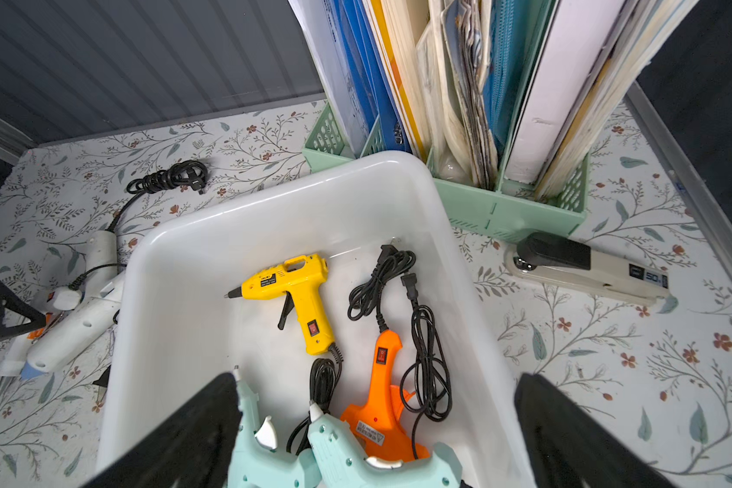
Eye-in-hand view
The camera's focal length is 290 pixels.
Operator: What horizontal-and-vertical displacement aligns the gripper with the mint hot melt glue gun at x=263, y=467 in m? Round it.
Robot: left: 0.11, down: 0.22
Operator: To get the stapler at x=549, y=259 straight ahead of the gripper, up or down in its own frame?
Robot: down
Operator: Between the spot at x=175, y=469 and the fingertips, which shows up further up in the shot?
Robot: the fingertips
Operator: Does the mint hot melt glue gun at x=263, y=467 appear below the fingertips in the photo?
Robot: yes
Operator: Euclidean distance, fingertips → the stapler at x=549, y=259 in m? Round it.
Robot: 0.28
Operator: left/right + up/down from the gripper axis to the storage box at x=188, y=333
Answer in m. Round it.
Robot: left: 0.21, down: 0.15
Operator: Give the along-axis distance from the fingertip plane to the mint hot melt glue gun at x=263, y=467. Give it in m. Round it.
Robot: 0.08
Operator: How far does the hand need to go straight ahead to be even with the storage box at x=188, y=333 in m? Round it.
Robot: 0.17
